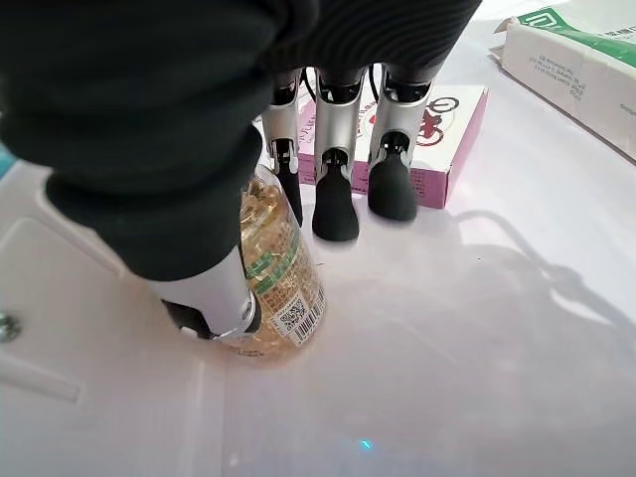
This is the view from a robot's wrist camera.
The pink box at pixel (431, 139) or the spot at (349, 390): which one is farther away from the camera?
The pink box at pixel (431, 139).

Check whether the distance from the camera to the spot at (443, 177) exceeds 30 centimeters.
No.

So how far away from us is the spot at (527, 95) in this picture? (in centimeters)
16.7 centimeters.

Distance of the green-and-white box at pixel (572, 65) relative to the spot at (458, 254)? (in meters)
0.108 meters.

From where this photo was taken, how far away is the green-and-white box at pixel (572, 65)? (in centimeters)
14.0 centimeters.

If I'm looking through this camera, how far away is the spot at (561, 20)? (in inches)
6.2 inches.

